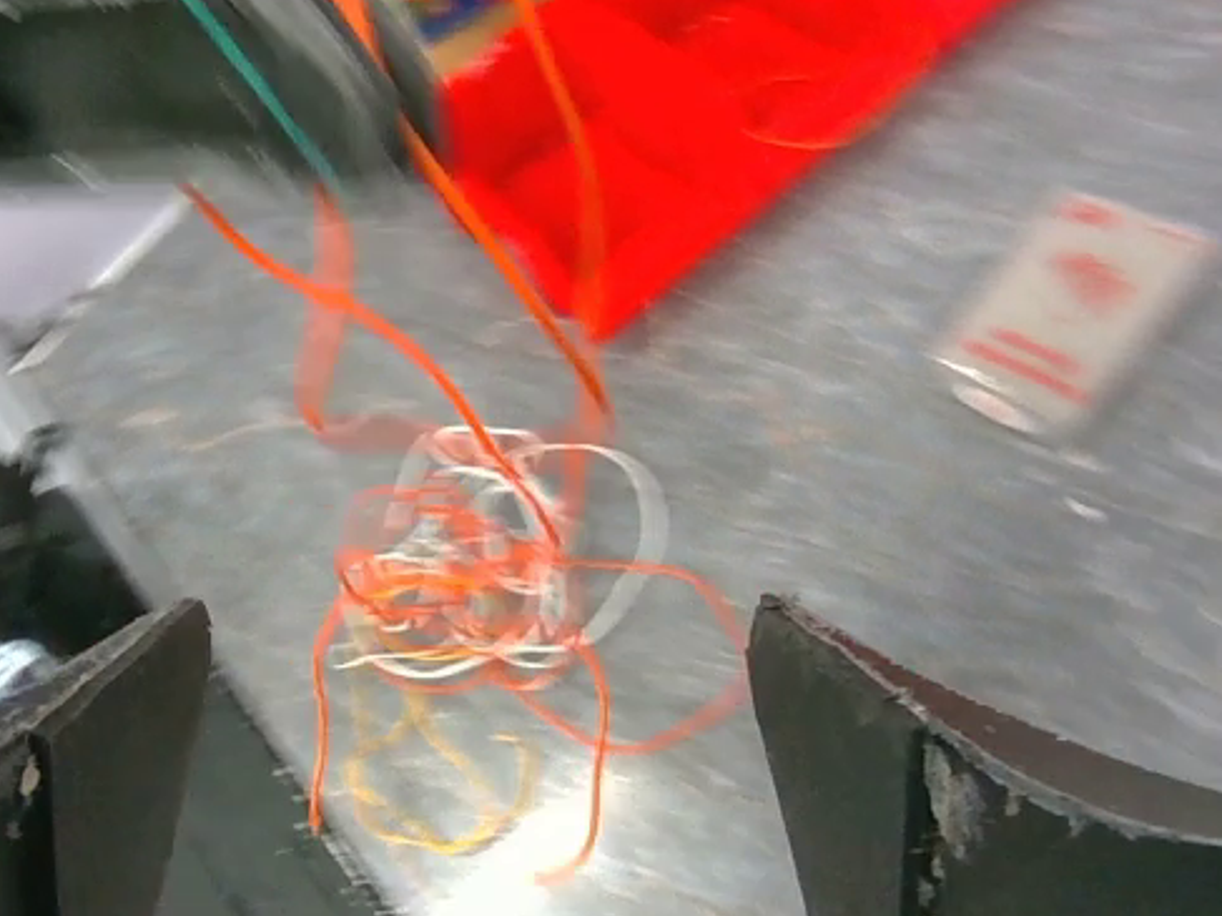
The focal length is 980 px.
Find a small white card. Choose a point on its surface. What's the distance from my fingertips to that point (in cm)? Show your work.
Where the fingertips would meet: pixel (475, 626), depth ≈ 14.9 cm
Small white card: pixel (1072, 307), depth ≈ 43.9 cm
Ahead = object depth − fingertip depth = 43.9 − 14.9 = 29.0 cm
Right of the fingertips ≈ 26.5 cm
Down from the fingertips ≈ -10.8 cm
Distance = √(ahead² + right² + down²) = √(29.0² + 26.5² + (-10.8)²) = 40.7 cm
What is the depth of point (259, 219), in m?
0.70
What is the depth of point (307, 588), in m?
0.56
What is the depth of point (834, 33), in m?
0.56
